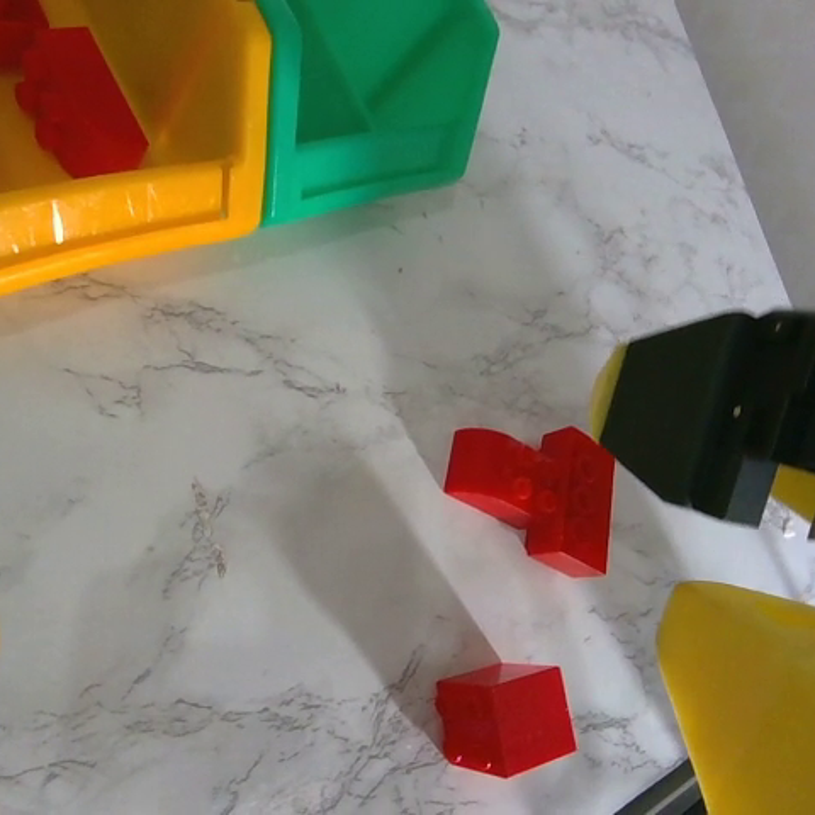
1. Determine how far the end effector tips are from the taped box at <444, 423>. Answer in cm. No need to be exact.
Not found
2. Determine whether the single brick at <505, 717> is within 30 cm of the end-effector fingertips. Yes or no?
Yes
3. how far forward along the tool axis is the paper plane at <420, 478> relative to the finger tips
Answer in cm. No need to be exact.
Not in frame
